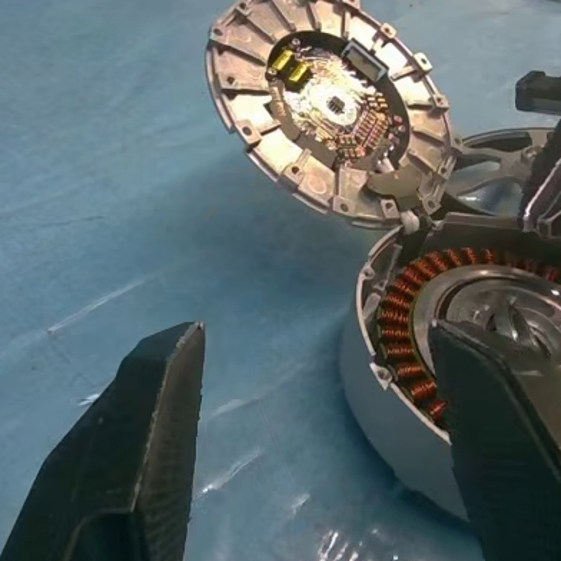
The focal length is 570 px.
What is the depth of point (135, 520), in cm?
6.1
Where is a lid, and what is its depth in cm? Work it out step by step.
Location: (337, 112)
Opposite edges: (229, 9), (440, 201)
Apparent span = sqrt((440 - 229)^2 + (201 - 9)^2) = 285 px
Physical span: about 8.9 cm
Depth = focal length * physical span / apparent span = 570 * 8.9 / 285 = 17.8 cm
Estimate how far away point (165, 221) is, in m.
0.210
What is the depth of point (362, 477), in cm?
14.8
